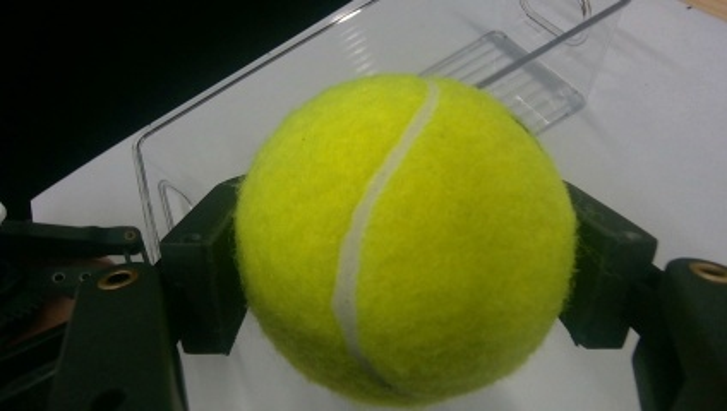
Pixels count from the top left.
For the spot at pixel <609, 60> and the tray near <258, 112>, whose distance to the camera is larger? the tray near <258, 112>
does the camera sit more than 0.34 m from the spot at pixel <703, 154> no
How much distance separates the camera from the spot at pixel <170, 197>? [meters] 0.220 m
